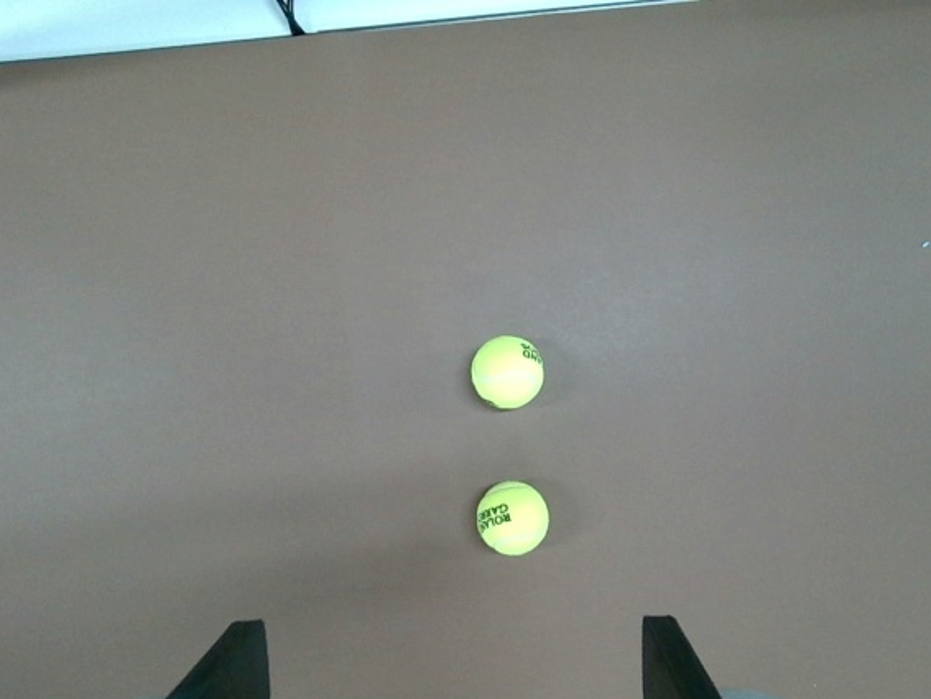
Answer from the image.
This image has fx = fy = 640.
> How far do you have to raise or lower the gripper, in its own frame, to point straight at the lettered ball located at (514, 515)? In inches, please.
3.7 down
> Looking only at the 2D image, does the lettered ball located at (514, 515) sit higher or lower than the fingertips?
higher
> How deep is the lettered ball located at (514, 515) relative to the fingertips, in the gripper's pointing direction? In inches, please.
15.8
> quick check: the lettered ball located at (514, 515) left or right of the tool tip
right
